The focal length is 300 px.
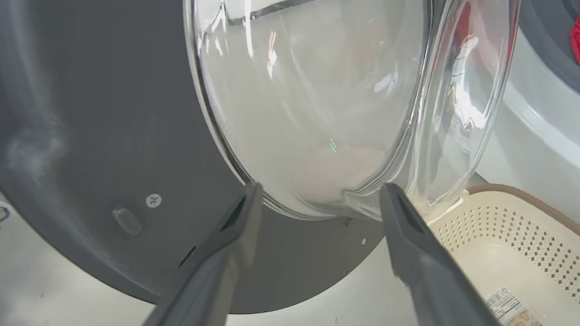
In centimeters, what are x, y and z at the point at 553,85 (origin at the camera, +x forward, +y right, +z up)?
(31.1, 30.7, 8.9)

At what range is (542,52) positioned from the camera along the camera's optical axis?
0.31m

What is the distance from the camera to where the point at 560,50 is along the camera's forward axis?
1.012 feet

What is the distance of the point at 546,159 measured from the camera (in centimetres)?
36.2

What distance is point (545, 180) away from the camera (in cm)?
37.6

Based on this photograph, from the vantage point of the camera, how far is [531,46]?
1.014 ft

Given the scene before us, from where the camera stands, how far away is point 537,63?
31.4 cm

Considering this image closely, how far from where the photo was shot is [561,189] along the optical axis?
35.7cm

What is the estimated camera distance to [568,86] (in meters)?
0.30

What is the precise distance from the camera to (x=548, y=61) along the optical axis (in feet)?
1.01
